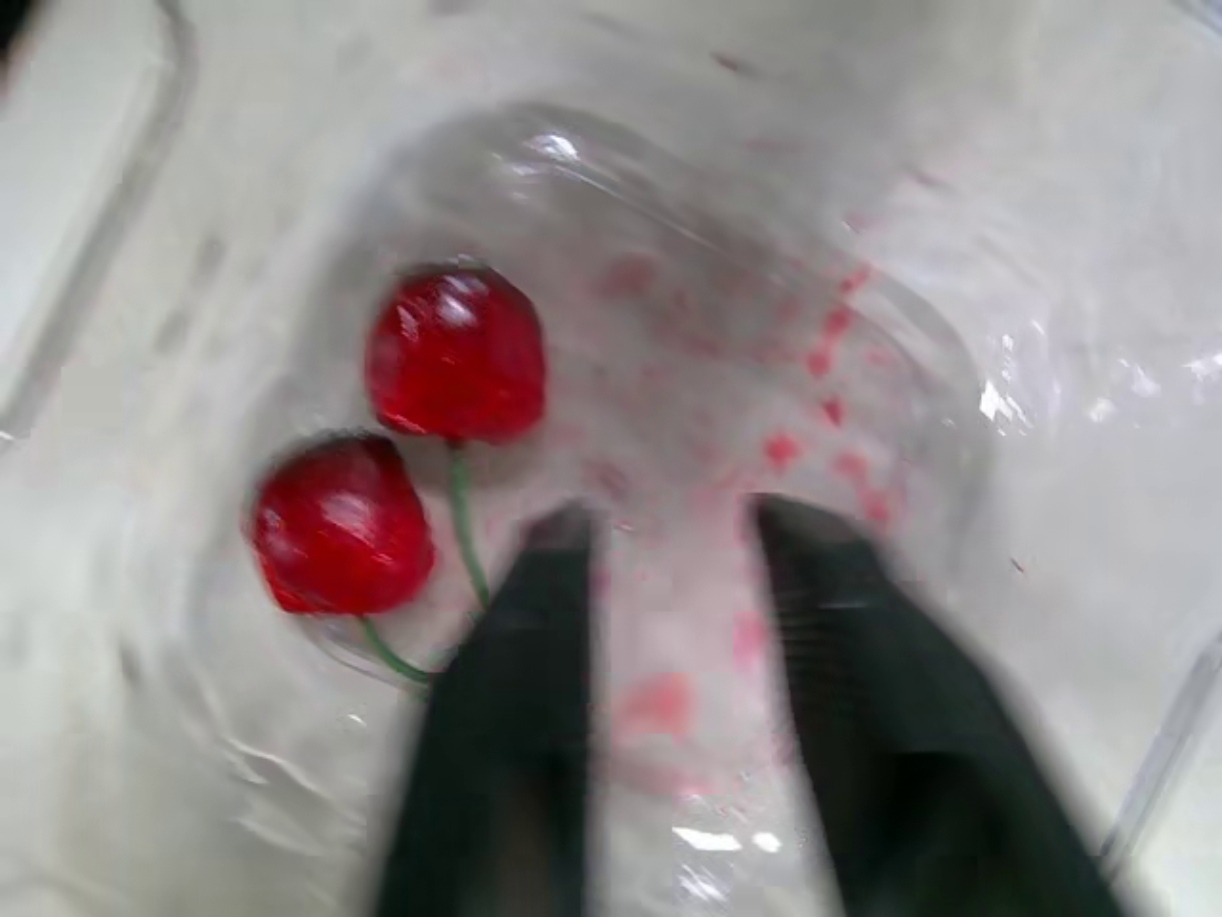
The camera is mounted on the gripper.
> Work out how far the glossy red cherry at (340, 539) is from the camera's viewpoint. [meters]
About 0.112 m.
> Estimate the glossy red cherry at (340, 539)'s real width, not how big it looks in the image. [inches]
About 1.0 in.
